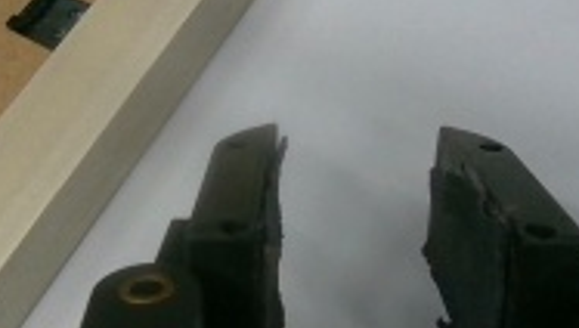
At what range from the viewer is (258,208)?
80mm

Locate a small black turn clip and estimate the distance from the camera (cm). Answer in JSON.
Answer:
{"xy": [47, 13], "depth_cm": 15.6}

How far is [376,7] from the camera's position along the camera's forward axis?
0.534ft

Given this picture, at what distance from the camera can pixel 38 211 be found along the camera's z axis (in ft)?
0.42

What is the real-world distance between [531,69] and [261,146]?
0.08 metres

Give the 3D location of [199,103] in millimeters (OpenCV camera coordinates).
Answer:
(-21, -14, 158)

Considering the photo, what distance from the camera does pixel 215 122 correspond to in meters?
0.15

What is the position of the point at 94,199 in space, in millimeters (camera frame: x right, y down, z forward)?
(-41, 7, 142)

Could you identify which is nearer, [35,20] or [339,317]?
[339,317]

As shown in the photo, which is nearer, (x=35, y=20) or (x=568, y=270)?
(x=568, y=270)

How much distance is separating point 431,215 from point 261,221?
0.129 feet

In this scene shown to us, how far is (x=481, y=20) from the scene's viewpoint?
158 millimetres

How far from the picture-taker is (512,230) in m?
0.08

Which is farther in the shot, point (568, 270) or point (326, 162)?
point (326, 162)

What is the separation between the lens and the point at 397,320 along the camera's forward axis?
0.13 metres

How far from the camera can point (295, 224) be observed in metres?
0.14

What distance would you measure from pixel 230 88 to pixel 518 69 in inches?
2.59
